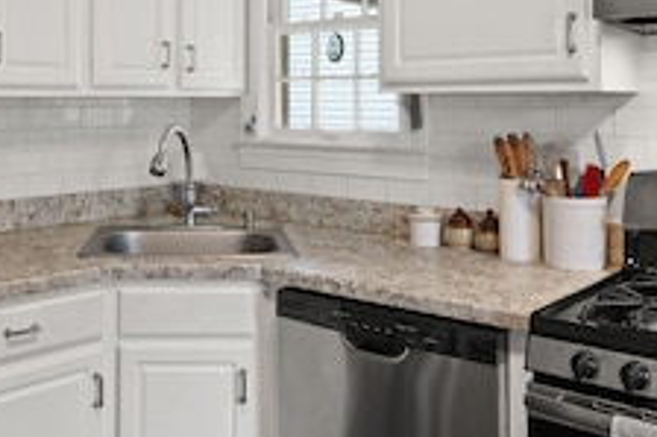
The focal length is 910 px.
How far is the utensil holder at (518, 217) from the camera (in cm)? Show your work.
Endpoints: (518, 180), (518, 263)
Physical size ≈ 23.5 cm
Size in the image = 263 - 180 = 83 px
Depth = focal length × physical size / size in the image = 910 × 23.5 / 83 = 257.7 cm
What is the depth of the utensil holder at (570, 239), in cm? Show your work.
Endpoints: (574, 197), (574, 272)
Physical size ≈ 20.0 cm
Size in the image = 272 - 197 = 75 px
Depth = focal length × physical size / size in the image = 910 × 20.0 / 75 = 242.7 cm
